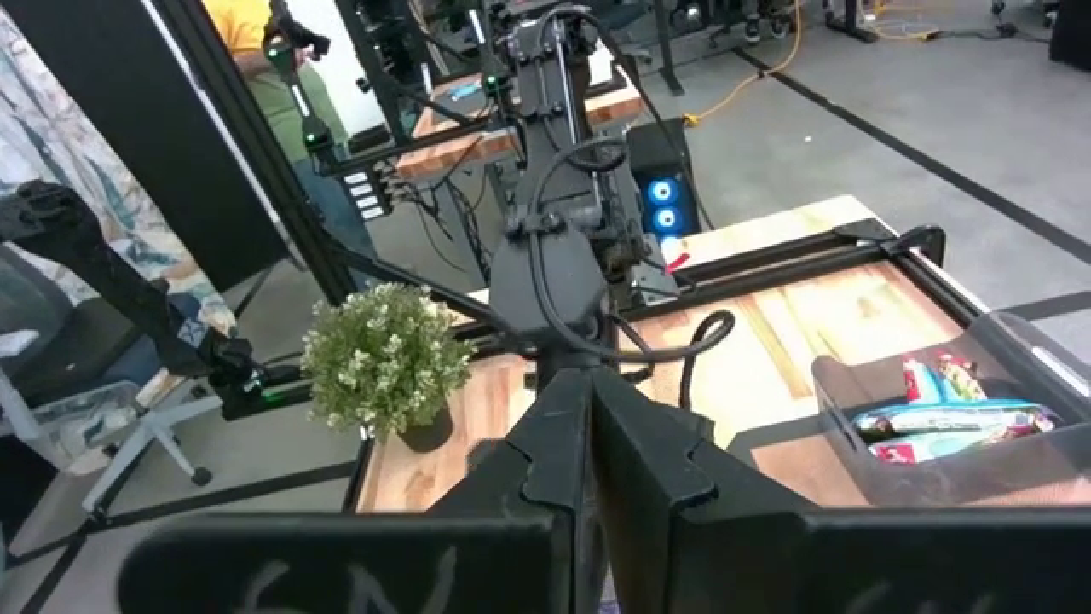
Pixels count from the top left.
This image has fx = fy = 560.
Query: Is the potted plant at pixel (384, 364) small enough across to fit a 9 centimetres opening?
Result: no
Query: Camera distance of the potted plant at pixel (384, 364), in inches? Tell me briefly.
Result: From the viewpoint of this photo, the potted plant at pixel (384, 364) is 22.3 inches away.
